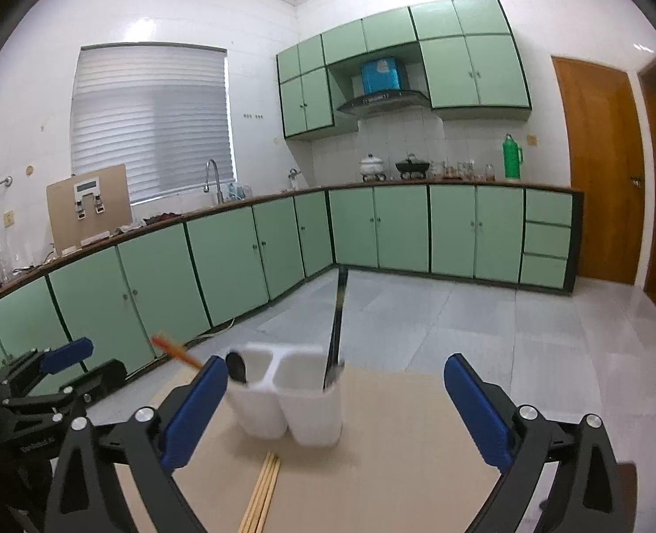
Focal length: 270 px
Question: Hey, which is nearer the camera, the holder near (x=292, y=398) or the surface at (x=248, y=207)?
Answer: Between the holder near (x=292, y=398) and the surface at (x=248, y=207), the one that comes first in depth is the holder near (x=292, y=398).

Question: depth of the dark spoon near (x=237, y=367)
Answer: The distance between the lens and the dark spoon near (x=237, y=367) is 0.32 m.

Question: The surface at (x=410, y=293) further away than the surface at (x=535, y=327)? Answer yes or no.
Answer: yes

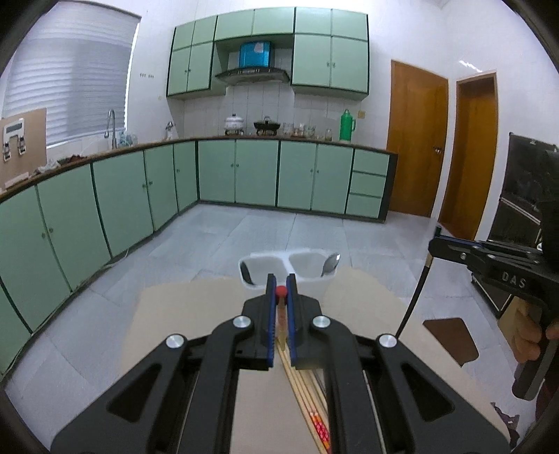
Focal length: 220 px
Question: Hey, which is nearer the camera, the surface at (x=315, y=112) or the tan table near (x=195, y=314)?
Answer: Between the surface at (x=315, y=112) and the tan table near (x=195, y=314), the one that comes first in depth is the tan table near (x=195, y=314).

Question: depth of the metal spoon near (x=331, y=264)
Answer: The distance between the lens and the metal spoon near (x=331, y=264) is 0.34 m.

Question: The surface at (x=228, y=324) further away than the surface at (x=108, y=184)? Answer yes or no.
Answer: no

